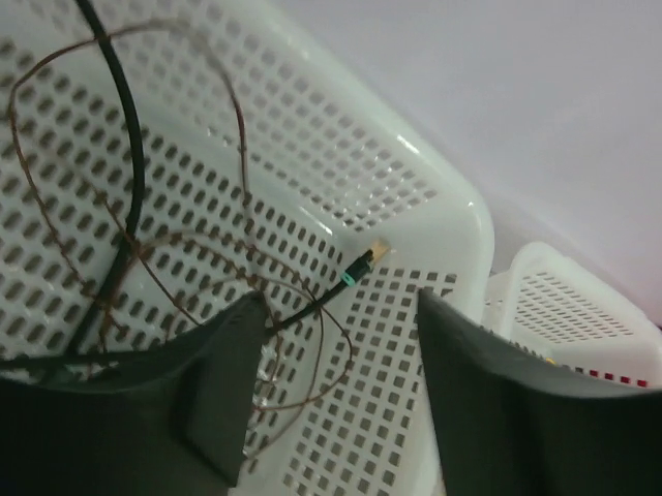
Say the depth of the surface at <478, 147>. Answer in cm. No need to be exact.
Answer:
25 cm
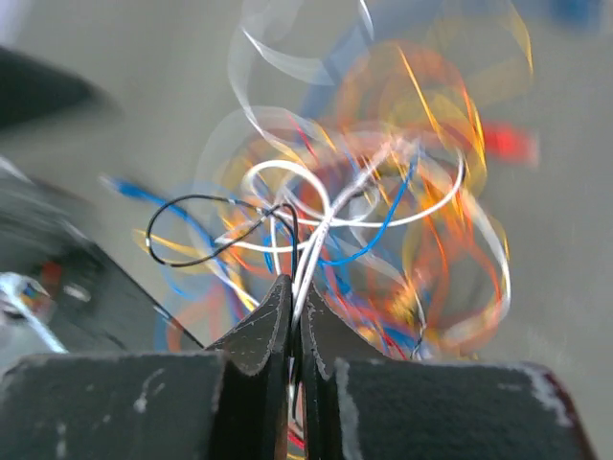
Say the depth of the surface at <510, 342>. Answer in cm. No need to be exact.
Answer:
27 cm
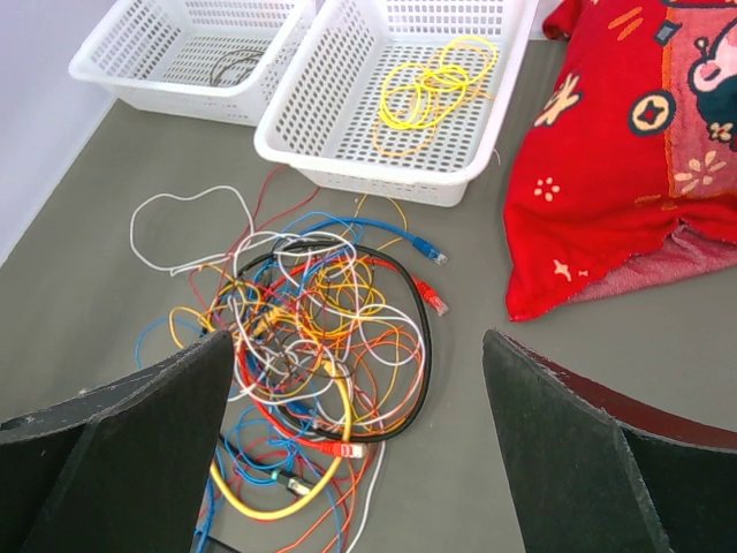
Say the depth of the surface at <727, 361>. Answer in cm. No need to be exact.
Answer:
40 cm
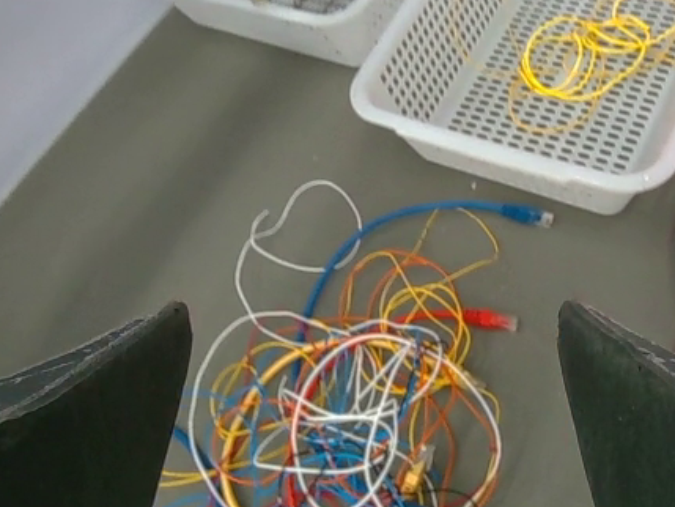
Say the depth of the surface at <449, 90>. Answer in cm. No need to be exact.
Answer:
60 cm
